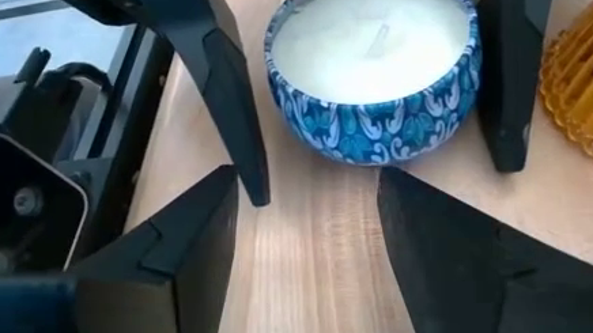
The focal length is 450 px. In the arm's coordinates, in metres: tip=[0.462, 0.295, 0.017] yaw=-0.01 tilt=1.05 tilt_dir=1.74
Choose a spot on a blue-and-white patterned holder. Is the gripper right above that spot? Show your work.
Blue-and-white patterned holder: at (377, 133)
Spot straight below the gripper: (336, 231)
Error right in the image ≈ 0.017 m
Error up in the image ≈ 0.014 m
Image right, in the arm's axes = (cos(yaw), sin(yaw)) = (cos(-0.01), sin(-0.01)) = (1.000, -0.010)
Image up, in the arm's axes = (-sin(yaw), cos(yaw)) = (0.010, 1.000)
Move = error right × image right + error up × image up = 0.017 × (1.000, -0.010) + 0.014 × (0.010, 1.000) = (0.017, 0.014) m
Target = tip + move = (0.462, 0.295) + (0.017, 0.014) = (0.479, 0.309) m
Length of the move = √(0.017² + 0.014²) = 0.022 m
Lined up (within 0.02 m)? 0.022 ≥ 0.02, so no
